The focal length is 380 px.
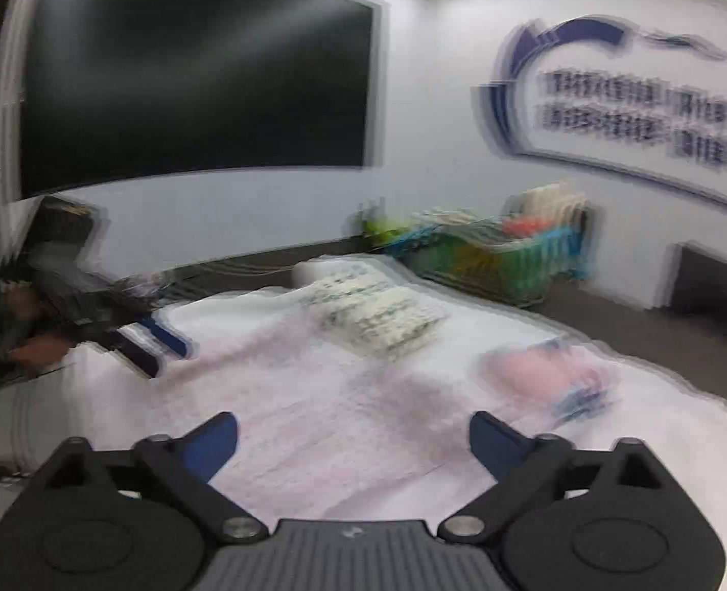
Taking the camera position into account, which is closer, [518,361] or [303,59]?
[518,361]

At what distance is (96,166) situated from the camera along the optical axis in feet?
4.750

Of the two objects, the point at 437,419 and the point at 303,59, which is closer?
the point at 437,419

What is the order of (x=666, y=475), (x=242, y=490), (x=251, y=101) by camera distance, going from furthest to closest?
(x=251, y=101)
(x=242, y=490)
(x=666, y=475)

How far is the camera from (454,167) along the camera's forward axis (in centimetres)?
278.3

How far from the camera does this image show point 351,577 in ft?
0.141

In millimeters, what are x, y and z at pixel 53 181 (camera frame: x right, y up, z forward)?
(-1453, 577, 1309)

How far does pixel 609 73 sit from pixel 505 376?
2533 millimetres

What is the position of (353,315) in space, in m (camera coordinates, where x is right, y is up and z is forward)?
(-0.014, -0.028, 0.543)

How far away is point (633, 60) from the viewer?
5.437 feet

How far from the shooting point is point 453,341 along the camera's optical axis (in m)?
0.572

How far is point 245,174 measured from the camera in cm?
214.1

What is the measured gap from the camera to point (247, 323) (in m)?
0.579

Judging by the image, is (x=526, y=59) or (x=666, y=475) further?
(x=526, y=59)

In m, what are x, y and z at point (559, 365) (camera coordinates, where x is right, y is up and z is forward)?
(0.256, -0.087, 0.445)

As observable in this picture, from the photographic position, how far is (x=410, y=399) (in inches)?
16.95

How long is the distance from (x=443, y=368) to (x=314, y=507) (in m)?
0.277

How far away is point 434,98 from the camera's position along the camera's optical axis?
108.11 inches

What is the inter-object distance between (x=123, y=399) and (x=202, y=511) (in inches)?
15.90

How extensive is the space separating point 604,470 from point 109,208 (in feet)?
6.953

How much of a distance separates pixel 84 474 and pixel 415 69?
3.266 meters

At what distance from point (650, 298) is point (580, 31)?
6.072 feet

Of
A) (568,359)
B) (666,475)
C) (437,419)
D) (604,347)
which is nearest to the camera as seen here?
(666,475)
